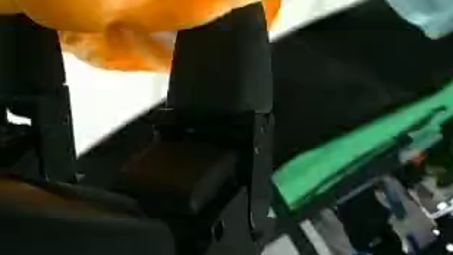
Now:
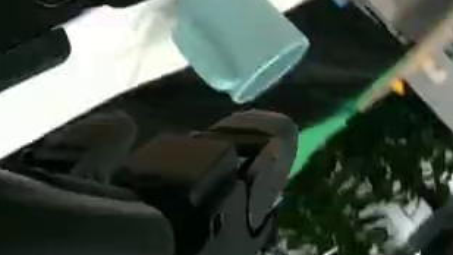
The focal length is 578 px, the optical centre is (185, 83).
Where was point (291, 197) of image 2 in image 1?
[442, 134]
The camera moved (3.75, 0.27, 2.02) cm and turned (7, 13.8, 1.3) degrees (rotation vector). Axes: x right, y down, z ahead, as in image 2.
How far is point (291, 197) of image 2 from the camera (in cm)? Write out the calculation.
In image 1: (442, 134)
Lens distortion: small
With the camera's turn undone = (442, 134) rotated by (-7, -13.8, -1.3) degrees = (293, 196)
Disparity in x = 293 − 291 = 2 px, too small to triangulate
Depth by eye ≈ 439.6 cm
